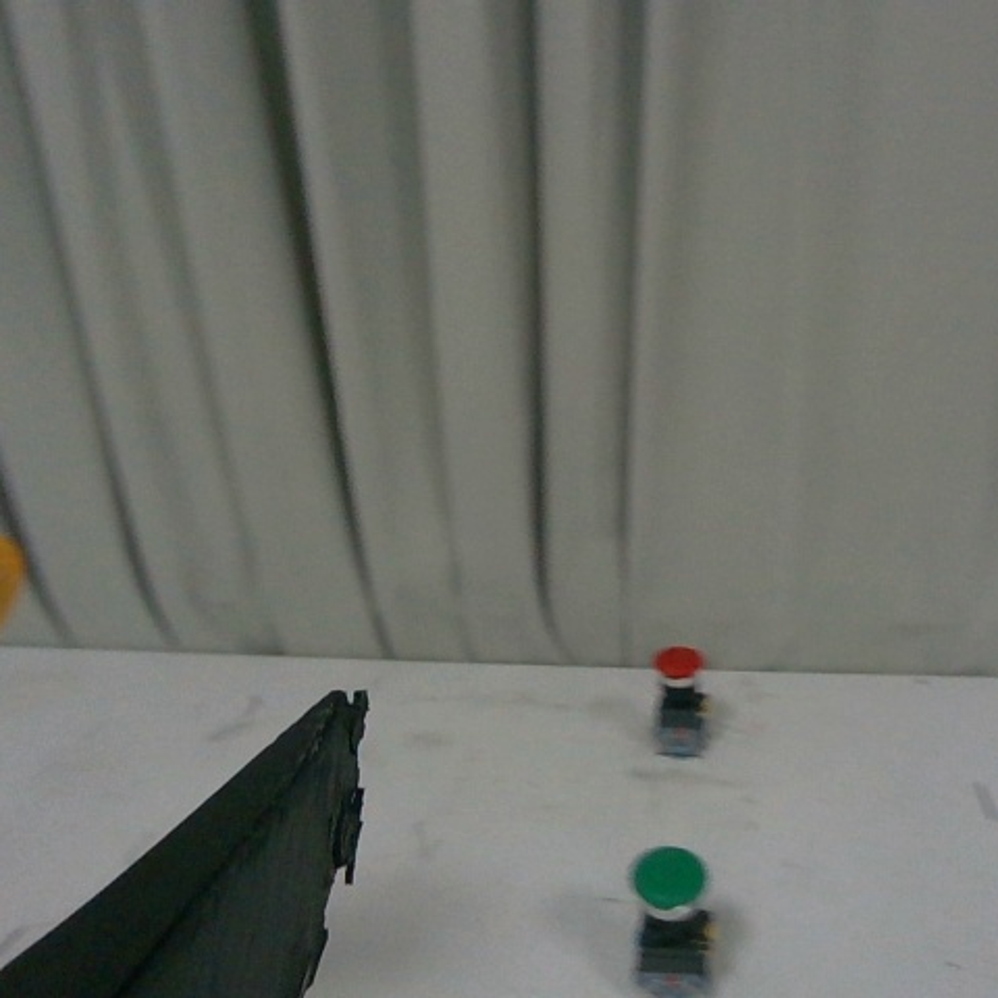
1. For my lab report, what is the width of the round cap at pixel (666, 874) (inches)? Just the number.
1.4
2. Could you estimate how far the round cap at pixel (666, 874) is from the camera (inches)? Just the number.
15.7
